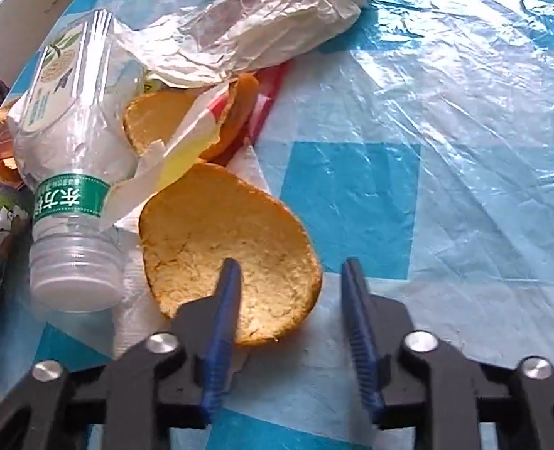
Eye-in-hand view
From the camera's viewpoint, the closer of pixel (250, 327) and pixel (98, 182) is pixel (250, 327).
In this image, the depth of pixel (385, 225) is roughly 133 mm.
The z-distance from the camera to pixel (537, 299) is 101 mm.
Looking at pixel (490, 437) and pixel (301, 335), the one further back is pixel (301, 335).
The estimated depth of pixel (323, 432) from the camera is 111 mm.
